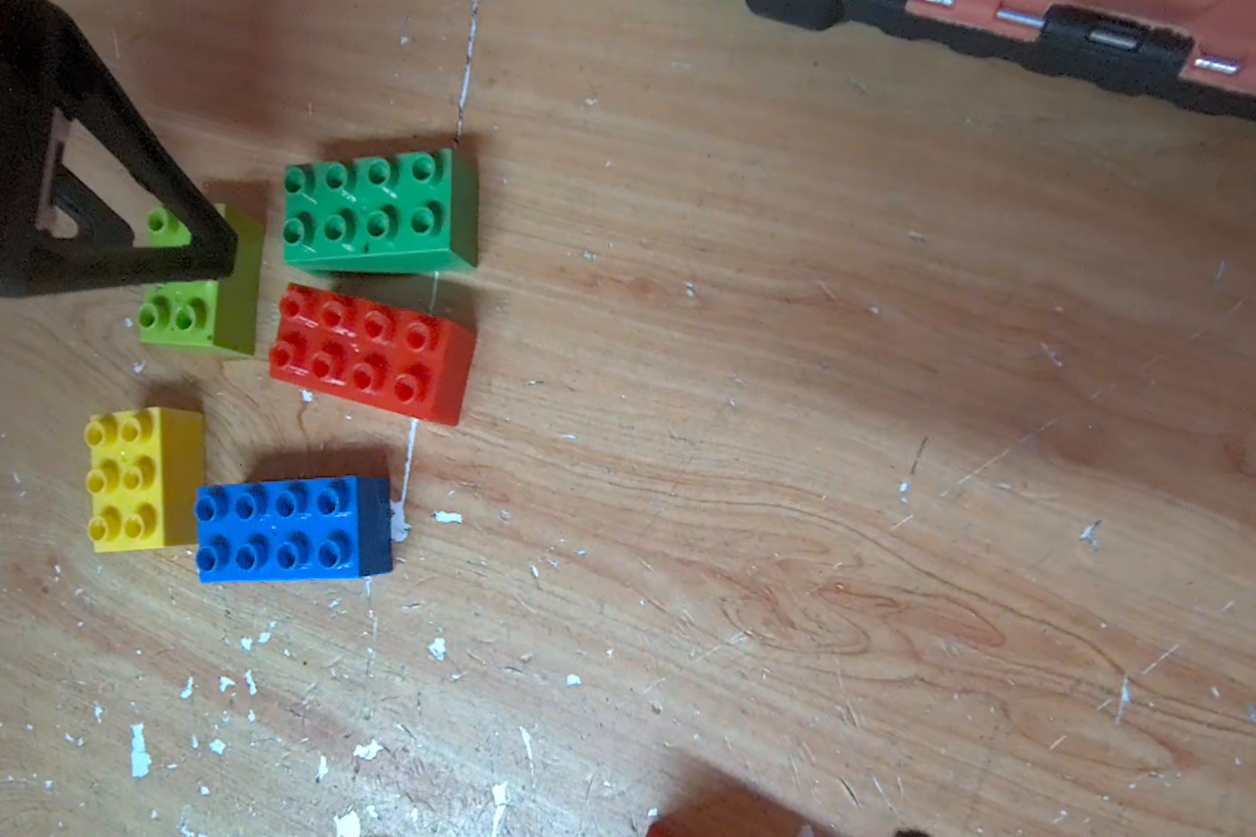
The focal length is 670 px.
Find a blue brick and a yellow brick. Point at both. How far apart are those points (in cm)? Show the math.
Blue brick: at (276, 528), depth: about 23.4 cm
Yellow brick: at (143, 445), depth: about 25.1 cm
Difference in the image plane: about 6.5 cm
Depth difference = 25.1 - 23.4 = 1.7 cm
Distance = sqrt(difference in the image plane^2 + depth difference^2) = sqrt(6.5^2 + 1.7^2) = 6.7 cm
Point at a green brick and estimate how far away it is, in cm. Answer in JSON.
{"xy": [376, 213], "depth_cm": 22.3}
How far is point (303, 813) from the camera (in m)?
0.25
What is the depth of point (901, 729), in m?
0.20
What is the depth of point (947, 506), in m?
0.20
